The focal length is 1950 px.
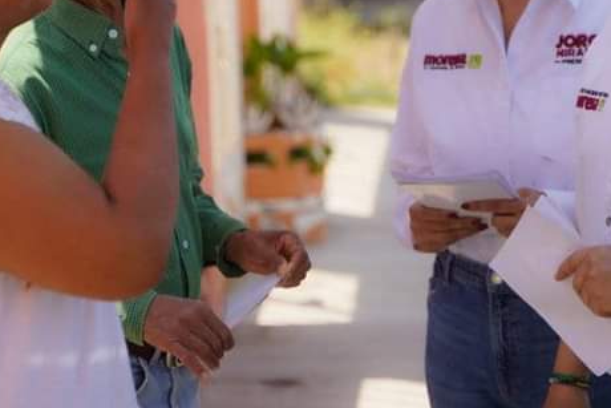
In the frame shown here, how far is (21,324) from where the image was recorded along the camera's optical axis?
226cm

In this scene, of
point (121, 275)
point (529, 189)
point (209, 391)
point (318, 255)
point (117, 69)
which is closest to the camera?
point (121, 275)

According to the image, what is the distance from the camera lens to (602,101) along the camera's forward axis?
10.6 ft

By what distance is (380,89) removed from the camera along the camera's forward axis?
15.0 m

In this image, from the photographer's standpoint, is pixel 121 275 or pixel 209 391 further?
pixel 209 391

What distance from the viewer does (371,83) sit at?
15236 millimetres

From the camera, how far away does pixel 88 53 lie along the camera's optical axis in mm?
3107

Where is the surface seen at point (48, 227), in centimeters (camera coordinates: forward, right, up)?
(217, -28, -3)

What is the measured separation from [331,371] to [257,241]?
14.6ft

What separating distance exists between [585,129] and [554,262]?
268 mm

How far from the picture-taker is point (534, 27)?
3943 millimetres

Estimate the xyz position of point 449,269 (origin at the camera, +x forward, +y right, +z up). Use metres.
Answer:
(3.93, 0.29, -0.13)

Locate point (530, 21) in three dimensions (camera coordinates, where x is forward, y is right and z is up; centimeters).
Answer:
(394, 46, 37)

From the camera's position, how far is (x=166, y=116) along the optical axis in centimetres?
237

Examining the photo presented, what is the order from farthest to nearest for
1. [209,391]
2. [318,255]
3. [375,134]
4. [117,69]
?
[375,134] > [318,255] > [209,391] > [117,69]

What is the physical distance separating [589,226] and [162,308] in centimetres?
73

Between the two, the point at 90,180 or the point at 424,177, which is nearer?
the point at 90,180

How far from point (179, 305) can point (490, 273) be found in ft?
3.23

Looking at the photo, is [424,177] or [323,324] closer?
[424,177]

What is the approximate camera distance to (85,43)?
3097 mm

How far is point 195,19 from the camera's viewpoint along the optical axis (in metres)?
7.66

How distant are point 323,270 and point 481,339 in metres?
5.66

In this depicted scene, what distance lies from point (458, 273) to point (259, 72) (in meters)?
6.48
